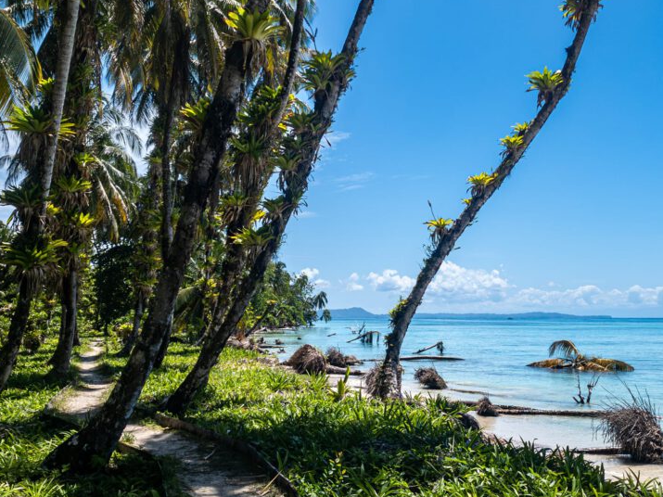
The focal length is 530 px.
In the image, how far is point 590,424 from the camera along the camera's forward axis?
1326 cm

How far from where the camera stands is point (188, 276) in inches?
956

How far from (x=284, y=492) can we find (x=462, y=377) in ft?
66.8

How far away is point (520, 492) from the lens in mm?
4893

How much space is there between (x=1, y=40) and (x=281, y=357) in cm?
2618

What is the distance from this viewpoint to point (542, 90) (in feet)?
33.9

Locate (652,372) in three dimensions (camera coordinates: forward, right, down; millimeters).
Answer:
(26889, 17143, 6621)

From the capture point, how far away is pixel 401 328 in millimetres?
11338

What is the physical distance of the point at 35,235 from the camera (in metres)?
9.43

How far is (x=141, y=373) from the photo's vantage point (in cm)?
638

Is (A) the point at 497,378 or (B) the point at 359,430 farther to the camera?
(A) the point at 497,378

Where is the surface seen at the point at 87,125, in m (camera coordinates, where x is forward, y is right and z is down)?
(12.38, -5.45, -2.77)

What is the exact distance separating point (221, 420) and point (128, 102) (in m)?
14.4

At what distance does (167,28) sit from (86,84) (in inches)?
173

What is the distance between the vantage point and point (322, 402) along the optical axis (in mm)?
9606

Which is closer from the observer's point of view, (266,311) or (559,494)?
(559,494)

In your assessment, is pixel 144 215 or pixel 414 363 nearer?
pixel 144 215

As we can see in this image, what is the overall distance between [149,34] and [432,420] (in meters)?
13.8

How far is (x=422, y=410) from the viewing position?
8571mm

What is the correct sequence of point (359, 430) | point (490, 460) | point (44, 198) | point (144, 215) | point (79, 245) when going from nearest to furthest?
1. point (490, 460)
2. point (359, 430)
3. point (44, 198)
4. point (79, 245)
5. point (144, 215)

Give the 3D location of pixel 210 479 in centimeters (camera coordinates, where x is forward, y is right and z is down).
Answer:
(610, -135, 260)

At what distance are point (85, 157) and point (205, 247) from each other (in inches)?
242

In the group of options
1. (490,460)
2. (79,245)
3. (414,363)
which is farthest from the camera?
(414,363)
